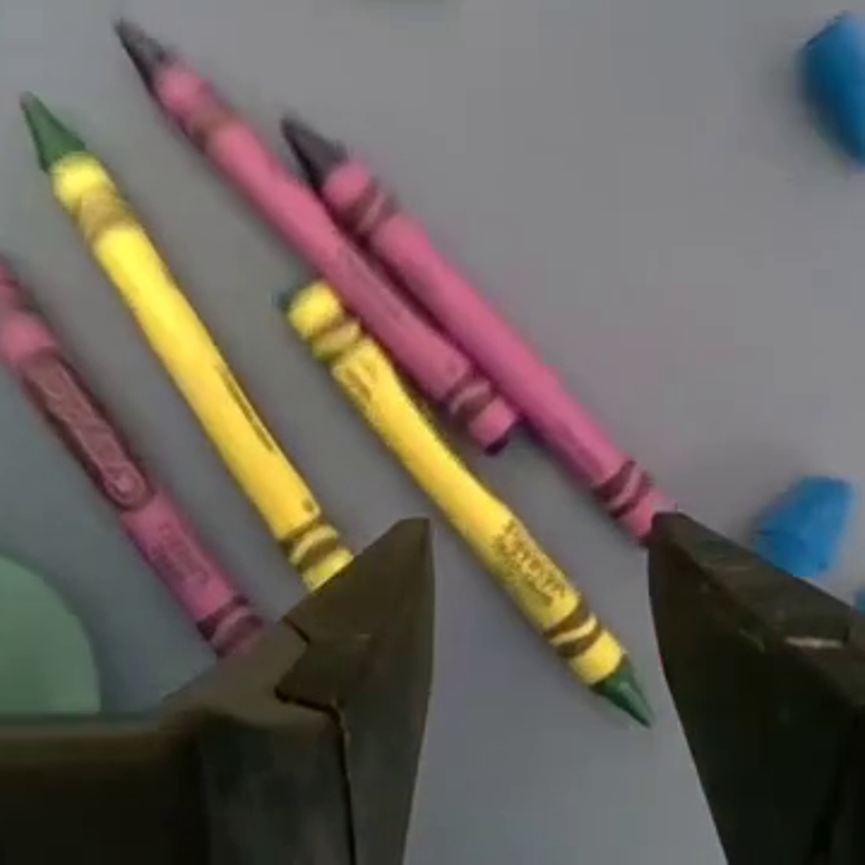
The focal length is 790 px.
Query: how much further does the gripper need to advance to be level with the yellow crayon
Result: 0.6 inches
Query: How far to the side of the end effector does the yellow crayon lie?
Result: Left: 0.5 inches
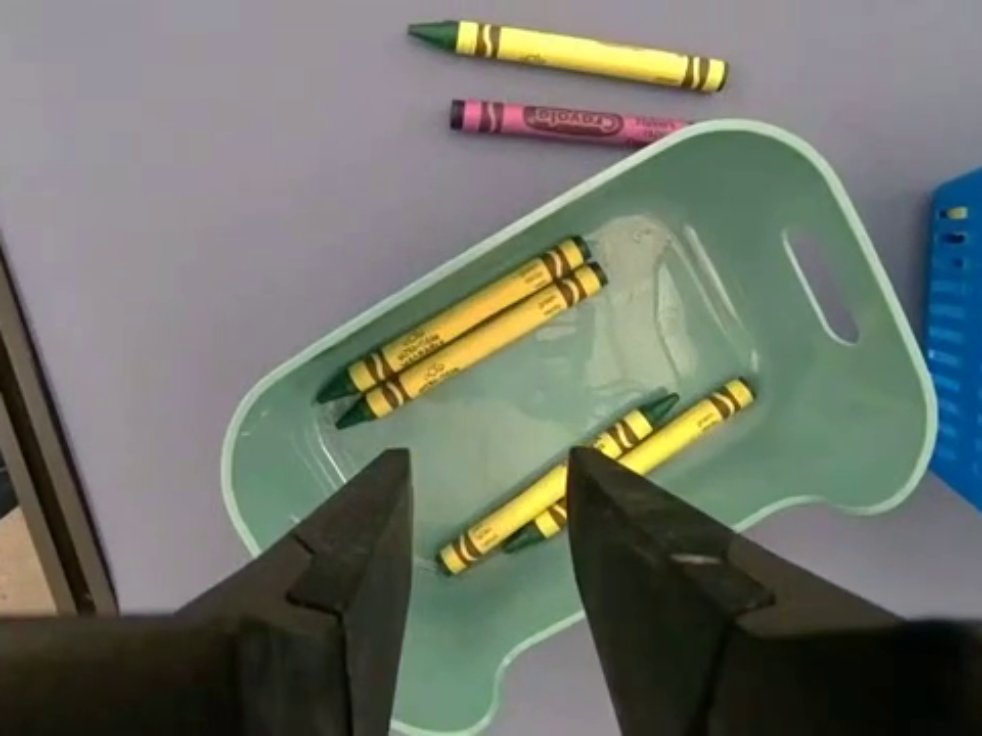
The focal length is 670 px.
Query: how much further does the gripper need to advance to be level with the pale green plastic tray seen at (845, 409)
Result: 2.5 inches
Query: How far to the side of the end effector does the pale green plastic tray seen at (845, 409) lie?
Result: Right: 3.8 inches
